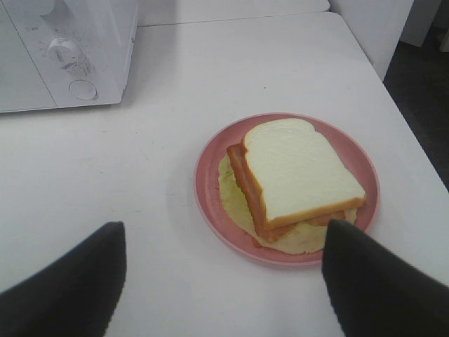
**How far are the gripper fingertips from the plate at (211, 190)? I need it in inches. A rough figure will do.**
12

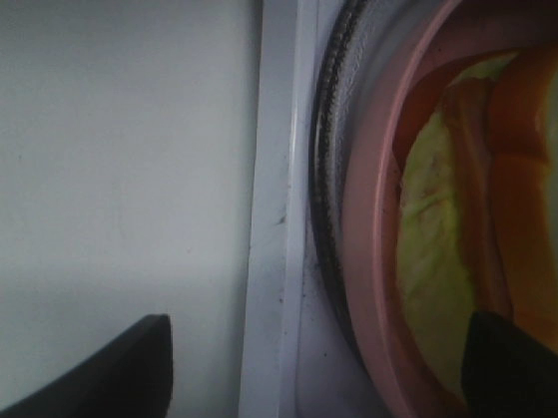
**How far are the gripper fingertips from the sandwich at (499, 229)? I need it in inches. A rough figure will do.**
4

